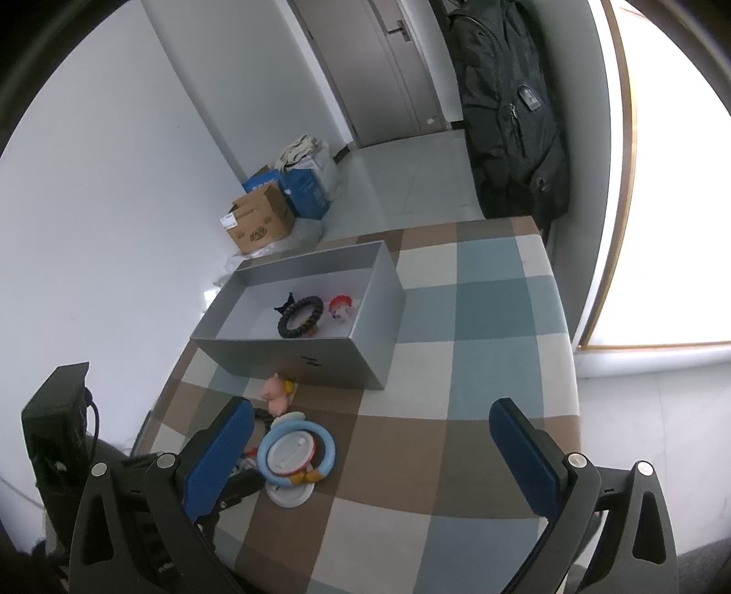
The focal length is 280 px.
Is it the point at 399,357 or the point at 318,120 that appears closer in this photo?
the point at 399,357

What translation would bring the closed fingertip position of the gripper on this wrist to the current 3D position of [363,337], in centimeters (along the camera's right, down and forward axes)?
(-0.7, -2.5, 4.2)

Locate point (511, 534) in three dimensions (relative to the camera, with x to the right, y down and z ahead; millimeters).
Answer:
(75, 117, 105)

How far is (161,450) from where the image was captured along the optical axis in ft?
0.74

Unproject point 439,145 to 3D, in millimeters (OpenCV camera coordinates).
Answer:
(467, -1220, 1698)

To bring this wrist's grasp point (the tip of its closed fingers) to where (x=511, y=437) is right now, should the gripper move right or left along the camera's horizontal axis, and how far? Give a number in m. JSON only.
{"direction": "right", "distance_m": 0.047}

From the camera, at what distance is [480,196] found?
1.518 feet

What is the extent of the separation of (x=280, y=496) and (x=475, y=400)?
15.0 centimetres

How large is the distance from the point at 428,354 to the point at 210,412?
0.725 ft

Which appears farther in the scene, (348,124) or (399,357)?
(348,124)

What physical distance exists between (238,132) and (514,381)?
164.1 centimetres

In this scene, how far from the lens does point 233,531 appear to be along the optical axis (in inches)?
5.91

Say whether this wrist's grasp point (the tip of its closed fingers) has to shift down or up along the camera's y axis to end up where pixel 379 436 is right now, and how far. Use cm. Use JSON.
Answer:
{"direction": "down", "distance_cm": 4.2}

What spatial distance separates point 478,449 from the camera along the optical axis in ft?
0.48

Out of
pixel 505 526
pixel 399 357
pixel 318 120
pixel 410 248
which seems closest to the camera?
pixel 505 526

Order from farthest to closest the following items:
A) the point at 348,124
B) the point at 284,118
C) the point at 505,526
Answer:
the point at 348,124
the point at 284,118
the point at 505,526

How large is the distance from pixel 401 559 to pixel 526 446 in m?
0.11

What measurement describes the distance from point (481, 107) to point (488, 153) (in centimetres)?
7.9

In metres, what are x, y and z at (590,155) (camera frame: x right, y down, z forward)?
(0.269, -0.202, 0.227)

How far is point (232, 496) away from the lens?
140mm

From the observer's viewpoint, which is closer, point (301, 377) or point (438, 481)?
point (438, 481)

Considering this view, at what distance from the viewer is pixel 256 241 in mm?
1131

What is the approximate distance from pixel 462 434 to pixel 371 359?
7.5 cm

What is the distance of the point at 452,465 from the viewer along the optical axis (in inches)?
5.76

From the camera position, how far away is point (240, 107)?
43.80 inches

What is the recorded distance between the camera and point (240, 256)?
1150mm

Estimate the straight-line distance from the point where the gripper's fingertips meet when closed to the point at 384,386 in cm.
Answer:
7.1
